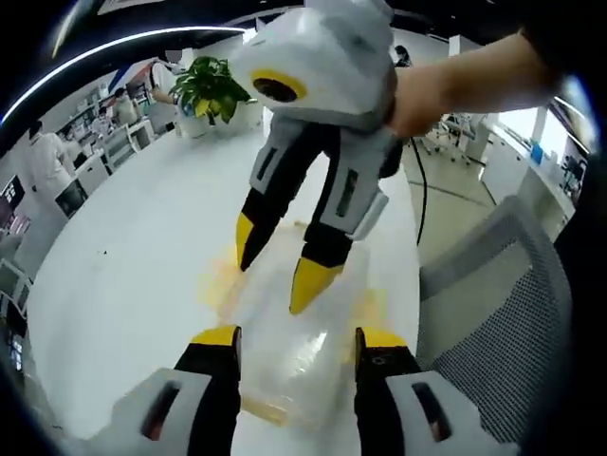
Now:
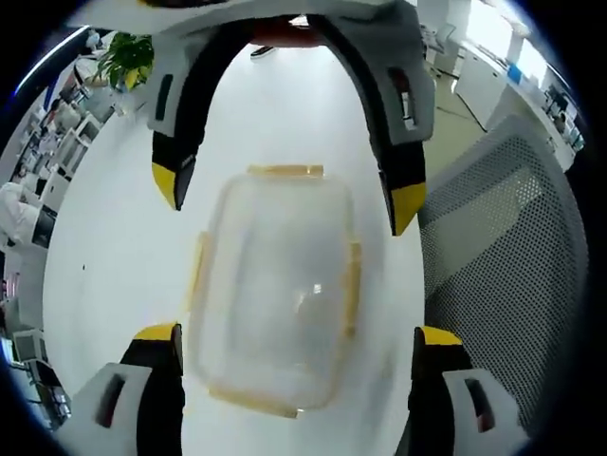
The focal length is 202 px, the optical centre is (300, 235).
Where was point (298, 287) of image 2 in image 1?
[308, 332]
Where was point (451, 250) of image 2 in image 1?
[448, 320]
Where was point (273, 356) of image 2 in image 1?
[270, 387]
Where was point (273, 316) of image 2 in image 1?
[280, 352]
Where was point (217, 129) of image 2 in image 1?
hidden
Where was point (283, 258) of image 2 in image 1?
hidden
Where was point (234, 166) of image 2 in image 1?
hidden
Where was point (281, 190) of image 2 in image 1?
hidden
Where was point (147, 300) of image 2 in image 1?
[162, 309]
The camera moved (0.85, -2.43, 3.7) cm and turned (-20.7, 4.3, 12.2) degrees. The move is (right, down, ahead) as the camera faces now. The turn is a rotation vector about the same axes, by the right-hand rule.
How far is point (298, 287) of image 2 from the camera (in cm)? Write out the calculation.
Match in image 1: (308, 332)
Lens distortion: too large to triangulate
Depth by eye ≈ 19.2 cm
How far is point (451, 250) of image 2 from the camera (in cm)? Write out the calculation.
Match in image 1: (448, 320)
Lens distortion: too large to triangulate
Depth by eye ≈ 18.0 cm
